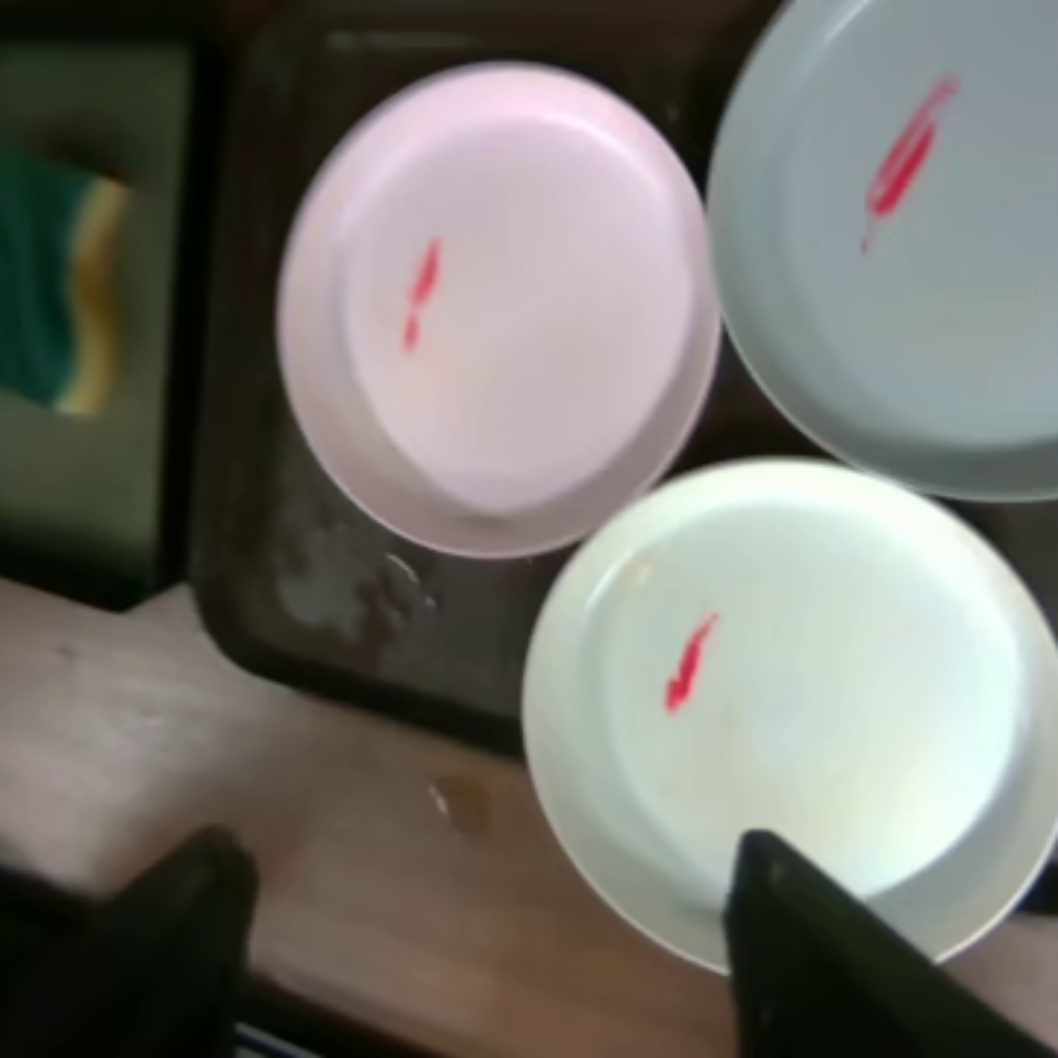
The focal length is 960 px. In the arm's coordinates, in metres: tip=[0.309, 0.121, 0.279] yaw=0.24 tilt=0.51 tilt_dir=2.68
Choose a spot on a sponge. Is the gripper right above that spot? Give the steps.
Sponge: at (42, 204)
Where the gripper would land: (786, 547)
Error right in the picture ≈ -0.339 m
Error up in the picture ≈ 0.148 m
Picture right, in the arm's axes = (cos(yaw), sin(yaw)) = (cos(0.24), sin(0.24)) = (0.971, 0.238)
Picture up, in the arm's axes = (-sin(yaw), cos(yaw)) = (-0.238, 0.971)
Move = error right × picture right + error up × picture up = -0.339 × (0.971, 0.238) + 0.148 × (-0.238, 0.971) = (-0.364, 0.063) m
Goal = tip + move = (0.309, 0.121) + (-0.364, 0.063) = (-0.055, 0.184) m
Distance to move = √((-0.364)² + 0.063²) = 0.369 m
Lined up (within 0.02 m)? 0.369 ≥ 0.02, so no
